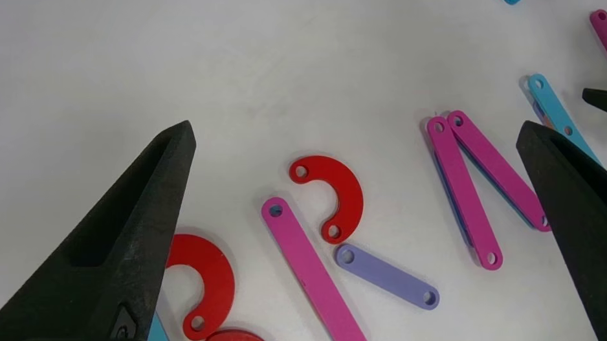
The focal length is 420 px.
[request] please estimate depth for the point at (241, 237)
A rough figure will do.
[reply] 30 centimeters
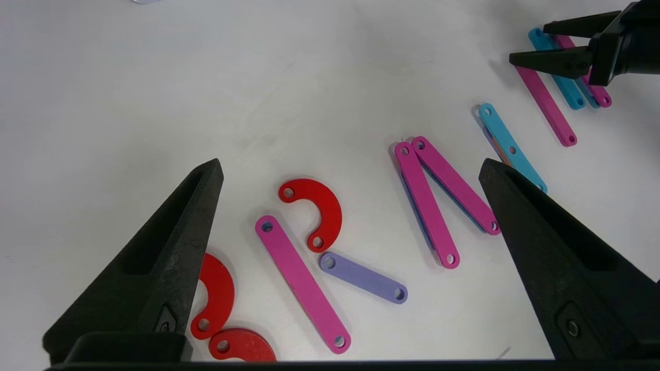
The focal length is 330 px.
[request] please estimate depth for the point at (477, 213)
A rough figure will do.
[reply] 33 centimeters
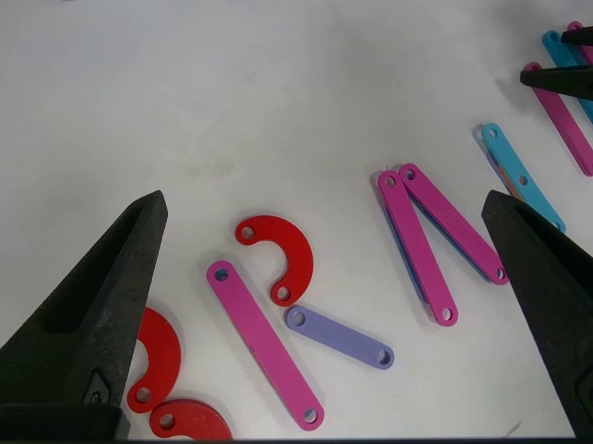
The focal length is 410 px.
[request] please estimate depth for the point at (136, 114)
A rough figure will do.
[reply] 30 centimeters
